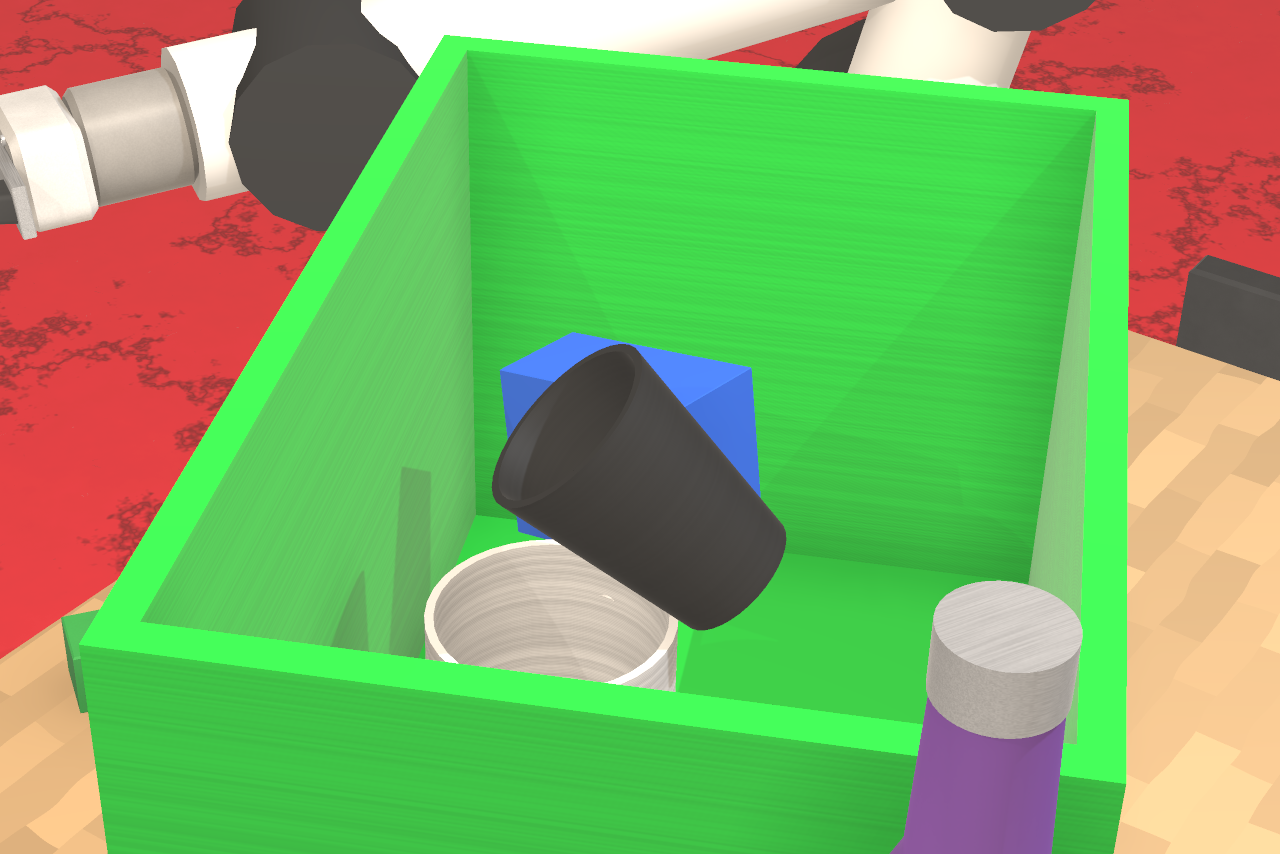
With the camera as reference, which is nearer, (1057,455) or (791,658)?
(1057,455)

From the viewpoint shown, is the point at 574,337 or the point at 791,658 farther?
the point at 791,658

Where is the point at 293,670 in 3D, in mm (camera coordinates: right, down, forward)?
(-86, 60, 584)

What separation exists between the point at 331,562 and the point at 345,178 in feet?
1.037

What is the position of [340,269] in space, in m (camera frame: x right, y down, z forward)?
(-0.096, -0.050, 0.751)

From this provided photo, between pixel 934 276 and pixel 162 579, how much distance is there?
1.289ft

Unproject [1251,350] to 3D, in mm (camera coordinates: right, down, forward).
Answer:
(573, -72, 2203)

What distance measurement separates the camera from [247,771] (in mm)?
604

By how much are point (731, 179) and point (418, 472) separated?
16.4cm

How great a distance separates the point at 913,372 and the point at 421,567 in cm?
20.9

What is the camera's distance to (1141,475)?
3.457ft

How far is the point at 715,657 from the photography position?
3.066 ft

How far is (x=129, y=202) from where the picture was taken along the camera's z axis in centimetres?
294.3

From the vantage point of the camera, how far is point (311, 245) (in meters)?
2.862

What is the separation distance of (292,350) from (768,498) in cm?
31.8

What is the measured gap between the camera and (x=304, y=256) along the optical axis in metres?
2.839

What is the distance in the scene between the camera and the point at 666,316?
941 millimetres

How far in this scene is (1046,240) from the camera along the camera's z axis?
893mm

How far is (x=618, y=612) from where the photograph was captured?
811 mm

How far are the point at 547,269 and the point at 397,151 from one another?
0.432ft
